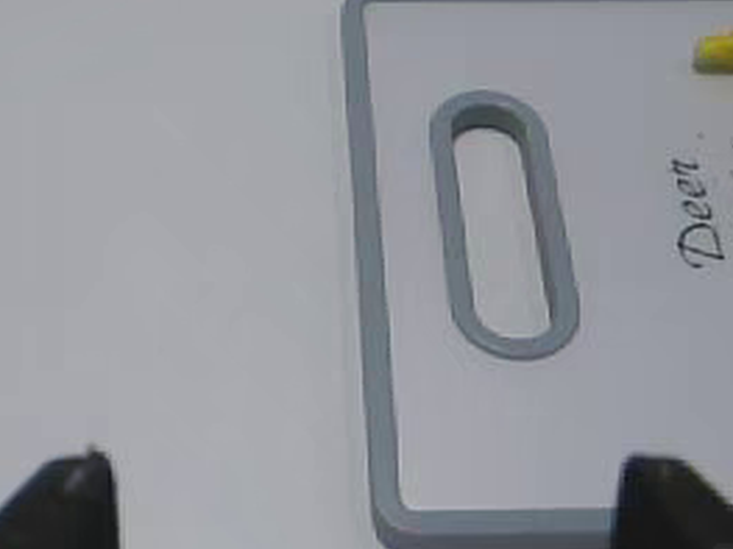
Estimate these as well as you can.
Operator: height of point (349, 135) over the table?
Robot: approximately 0.0 cm
